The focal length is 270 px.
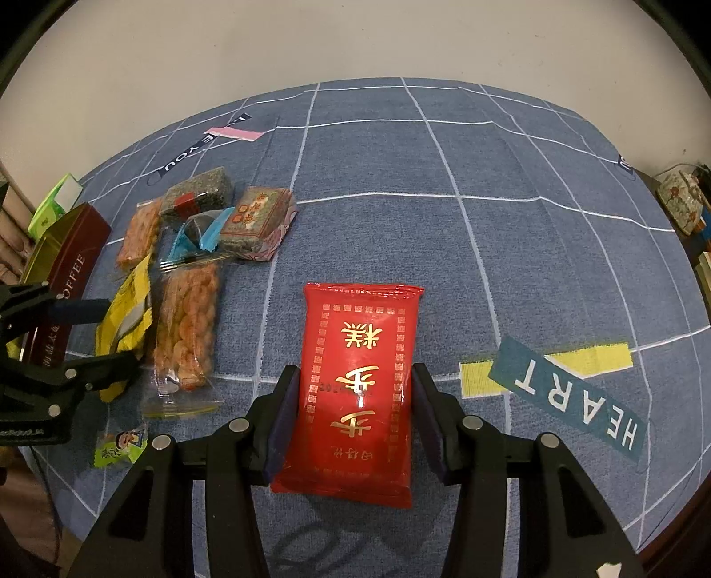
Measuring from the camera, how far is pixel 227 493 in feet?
0.160

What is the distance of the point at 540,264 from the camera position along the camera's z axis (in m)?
0.148

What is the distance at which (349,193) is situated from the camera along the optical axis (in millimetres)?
188

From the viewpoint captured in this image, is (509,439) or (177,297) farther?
(177,297)

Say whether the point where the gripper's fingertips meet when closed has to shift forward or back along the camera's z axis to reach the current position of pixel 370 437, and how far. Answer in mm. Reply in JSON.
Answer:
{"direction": "back", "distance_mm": 26}

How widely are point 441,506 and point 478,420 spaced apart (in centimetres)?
5.7

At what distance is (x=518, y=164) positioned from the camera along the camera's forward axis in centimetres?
19.7

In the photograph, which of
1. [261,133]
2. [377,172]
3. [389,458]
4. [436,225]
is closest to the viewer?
[389,458]

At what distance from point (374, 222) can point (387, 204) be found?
19 millimetres

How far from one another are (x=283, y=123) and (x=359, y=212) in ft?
0.597

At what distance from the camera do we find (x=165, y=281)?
14.2 cm

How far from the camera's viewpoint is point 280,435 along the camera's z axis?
3.20 inches

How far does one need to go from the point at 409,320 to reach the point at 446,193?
0.111 meters

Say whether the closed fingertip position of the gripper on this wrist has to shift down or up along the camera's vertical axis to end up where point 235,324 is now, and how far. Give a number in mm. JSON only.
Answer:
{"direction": "up", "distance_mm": 23}

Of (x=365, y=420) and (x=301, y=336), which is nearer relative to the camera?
(x=365, y=420)

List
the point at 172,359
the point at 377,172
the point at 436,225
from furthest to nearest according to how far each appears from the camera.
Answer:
the point at 377,172
the point at 436,225
the point at 172,359

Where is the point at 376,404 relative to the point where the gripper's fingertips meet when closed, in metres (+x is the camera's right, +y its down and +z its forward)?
(0.008, 0.006, -0.020)

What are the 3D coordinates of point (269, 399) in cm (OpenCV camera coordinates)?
(-3.1, 3.5, 9.2)

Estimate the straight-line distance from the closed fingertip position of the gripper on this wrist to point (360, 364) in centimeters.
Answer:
1.6

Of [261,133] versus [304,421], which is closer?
[304,421]

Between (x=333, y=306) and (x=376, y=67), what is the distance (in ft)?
1.297

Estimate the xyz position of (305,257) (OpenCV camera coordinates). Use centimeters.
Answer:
(-2.9, -2.7, 16.4)

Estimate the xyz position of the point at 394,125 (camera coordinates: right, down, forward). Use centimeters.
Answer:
(4.1, -17.8, 23.3)

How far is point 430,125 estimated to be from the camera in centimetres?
23.1

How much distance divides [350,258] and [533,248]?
12.3 cm

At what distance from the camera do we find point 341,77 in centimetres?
31.6

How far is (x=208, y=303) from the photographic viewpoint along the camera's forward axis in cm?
14.0
